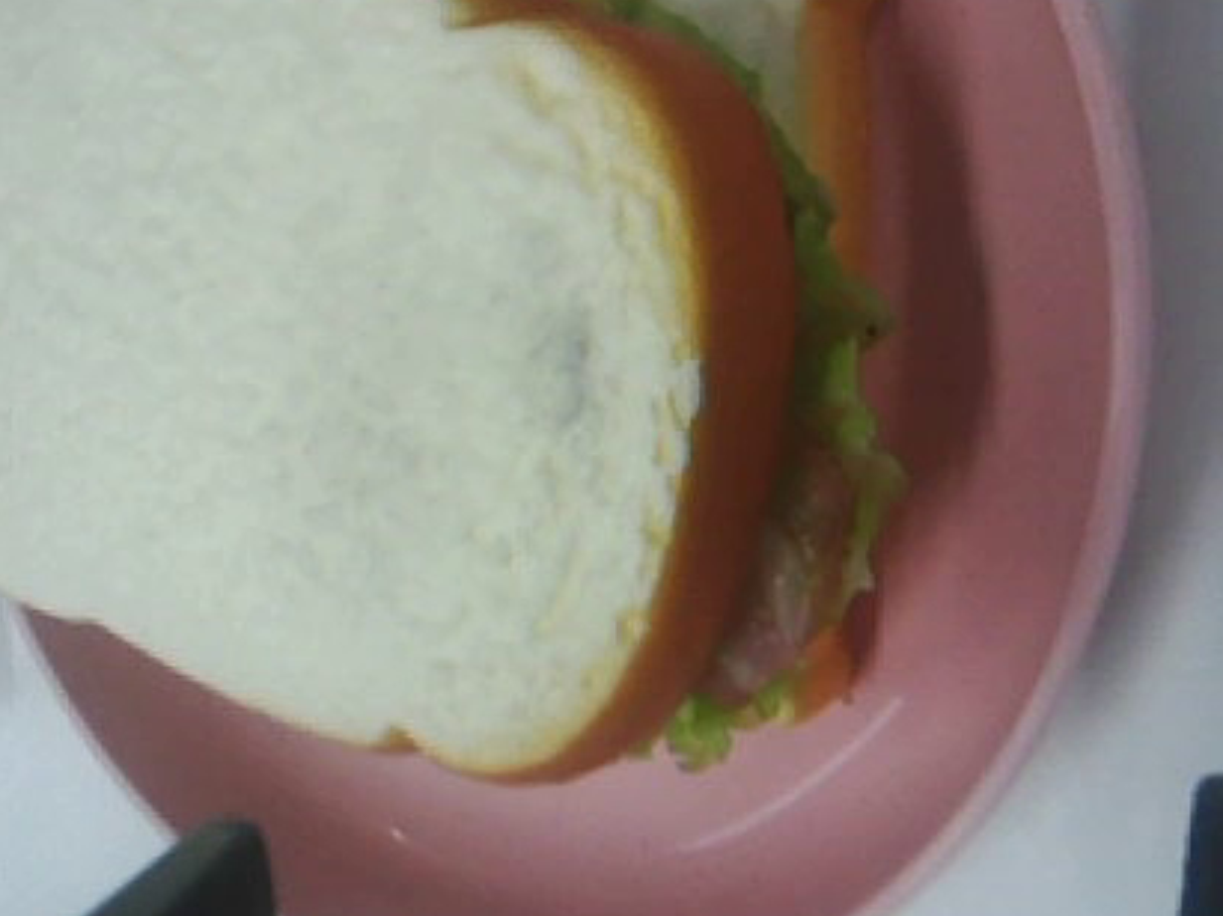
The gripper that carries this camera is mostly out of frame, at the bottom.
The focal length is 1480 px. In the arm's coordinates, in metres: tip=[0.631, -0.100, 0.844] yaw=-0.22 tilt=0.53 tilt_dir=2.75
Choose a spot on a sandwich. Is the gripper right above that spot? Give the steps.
Sandwich: pixel (313, 337)
Spot straight below the gripper: (1005, 616)
Gap right in the picture ≈ -0.080 m
Gap up in the picture ≈ 0.033 m
Picture right, in the arm's axes = (cos(yaw), sin(yaw)) = (cos(-0.22), sin(-0.22)) = (0.976, -0.218)
Picture up, in the arm's axes = (-sin(yaw), cos(yaw)) = (0.218, 0.976)
Move = gap right · picture right + gap up · picture up = -0.080 · (0.976, -0.218) + 0.033 · (0.218, 0.976) = (-0.071, 0.050) m
Target = tip + move = (0.631, -0.100) + (-0.071, 0.050) = (0.560, -0.050) m
Length of the move = √((-0.071)² + 0.050²) = 0.087 m
Lined up (within 0.02 m)? 0.087 ≥ 0.02, so no
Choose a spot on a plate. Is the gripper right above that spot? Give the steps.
Plate: pixel (998, 459)
Spot straight below the gripper: (1005, 616)
Gap right in the picture ≈ -0.006 m
Gap up in the picture ≈ 0.017 m
Picture right, in the arm's axes = (cos(yaw), sin(yaw)) = (cos(-0.22), sin(-0.22)) = (0.976, -0.218)
Picture up, in the arm's axes = (-sin(yaw), cos(yaw)) = (0.218, 0.976)
Move = gap right · picture right + gap up · picture up = -0.006 · (0.976, -0.218) + 0.017 · (0.218, 0.976) = (-0.002, 0.018) m
Target = tip + move = (0.631, -0.100) + (-0.002, 0.018) = (0.629, -0.082) m
Length of the move = √((-0.002)² + 0.018²) = 0.018 m
Lined up (within 0.02 m)? 0.018 < 0.02, so yes
